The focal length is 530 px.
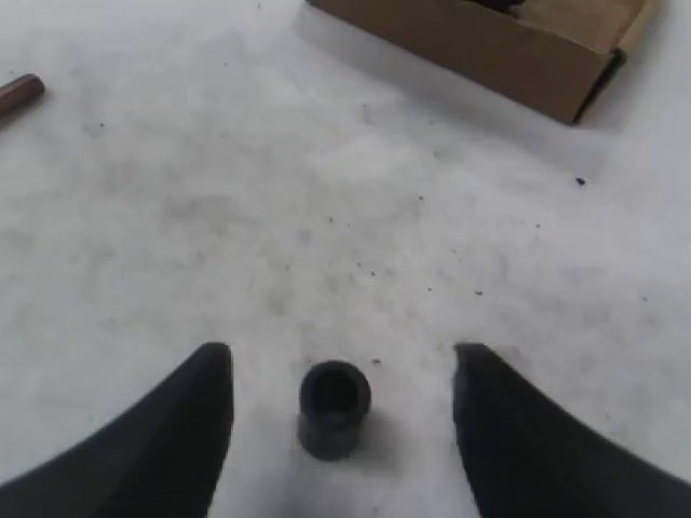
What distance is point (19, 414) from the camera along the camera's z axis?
15.1 cm

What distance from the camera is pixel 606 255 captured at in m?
0.20

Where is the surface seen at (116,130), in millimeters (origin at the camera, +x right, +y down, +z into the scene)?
(-93, -42, 215)

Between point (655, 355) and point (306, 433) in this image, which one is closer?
point (306, 433)

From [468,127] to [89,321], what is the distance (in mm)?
168

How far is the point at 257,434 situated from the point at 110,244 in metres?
0.08

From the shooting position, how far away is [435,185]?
0.21m

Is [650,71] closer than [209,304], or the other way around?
[209,304]

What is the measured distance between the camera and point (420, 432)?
0.522 ft

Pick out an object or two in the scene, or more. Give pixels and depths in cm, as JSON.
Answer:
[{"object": "loose black sleeve", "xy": [334, 408], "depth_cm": 13.5}, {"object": "box wall", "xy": [474, 55], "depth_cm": 23.7}]

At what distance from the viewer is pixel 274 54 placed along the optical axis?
252 millimetres

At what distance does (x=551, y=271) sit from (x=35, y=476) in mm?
173

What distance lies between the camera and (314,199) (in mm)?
205

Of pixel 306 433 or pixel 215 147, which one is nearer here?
pixel 306 433

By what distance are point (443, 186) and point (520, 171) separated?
0.118ft

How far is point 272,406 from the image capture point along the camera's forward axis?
0.521 feet

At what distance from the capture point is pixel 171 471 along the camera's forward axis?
0.266 ft

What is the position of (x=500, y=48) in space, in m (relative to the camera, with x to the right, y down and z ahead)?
(0.066, -0.080, 0.228)
